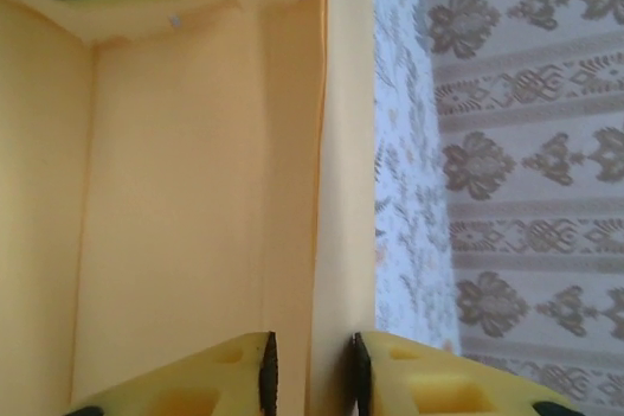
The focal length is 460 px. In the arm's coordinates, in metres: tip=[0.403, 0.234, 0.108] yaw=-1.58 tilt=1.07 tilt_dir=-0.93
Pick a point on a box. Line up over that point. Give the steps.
Box: pixel (165, 190)
Going straight down, the gripper lands at: (314, 352)
Gap right in the image ≈ 0.020 m (measured in the arm's xy plane; from this camera angle, the point appears left of the landing spot)
Gap up in the image ≈ 0.039 m
Image right, in the arm's axes = (cos(yaw), sin(yaw)) = (cos(-1.58), sin(-1.58)) = (-0.009, -1.000)
Image up, in the arm's axes = (-sin(yaw), cos(yaw)) = (1.000, -0.009)
Move = gap right · image right + gap up · image up = 0.020 · (-0.009, -1.000) + 0.039 · (1.000, -0.009) = (0.039, -0.020) m
Goal = tip + move = (0.403, 0.234) + (0.039, -0.020) = (0.442, 0.214) m
Distance to move = √(0.039² + (-0.020)²) = 0.044 m
Lined up to begin with (within 0.02 m)? 0.044 ≥ 0.02, so no
